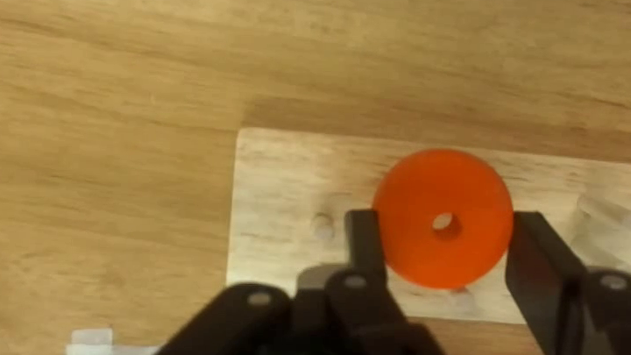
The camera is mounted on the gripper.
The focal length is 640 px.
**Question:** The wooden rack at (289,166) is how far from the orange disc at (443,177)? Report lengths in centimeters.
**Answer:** 4.7

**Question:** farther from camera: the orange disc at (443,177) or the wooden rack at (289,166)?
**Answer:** wooden rack

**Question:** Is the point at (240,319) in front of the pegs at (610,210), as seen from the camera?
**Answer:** Yep.

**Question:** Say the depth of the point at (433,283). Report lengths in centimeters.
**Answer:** 16.1

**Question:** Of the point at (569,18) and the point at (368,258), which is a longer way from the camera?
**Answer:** point at (569,18)

